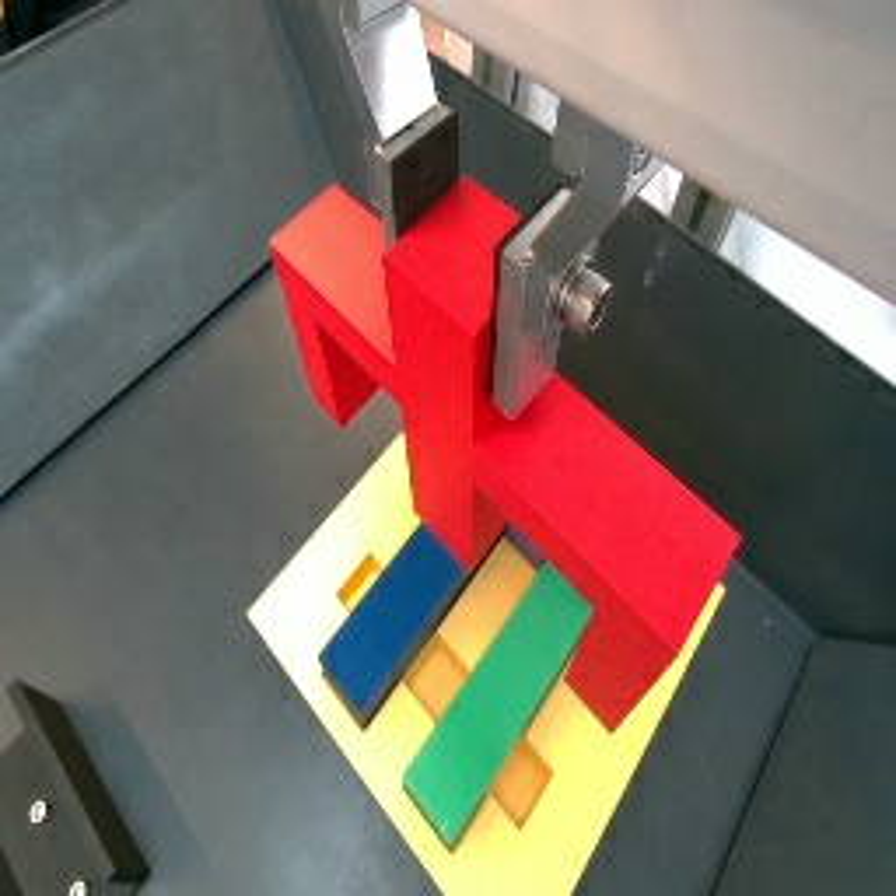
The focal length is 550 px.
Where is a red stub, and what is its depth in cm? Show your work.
Location: (617, 523)
Endpoints: (321, 201), (692, 620)
Apparent size = √((692 − 321)² + (620 − 201)²) = 560 px
Actual size ≈ 15.5 cm
Distance = focal length × actual size ÷ apparent size = 550 × 15.5 ÷ 560 = 15.2 cm
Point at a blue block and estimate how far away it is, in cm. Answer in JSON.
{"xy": [372, 652], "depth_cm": 32.5}
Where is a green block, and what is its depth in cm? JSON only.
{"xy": [453, 771], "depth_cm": 30.0}
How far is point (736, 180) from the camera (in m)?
0.066
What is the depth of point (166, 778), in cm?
36.9
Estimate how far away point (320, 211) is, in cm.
19.4
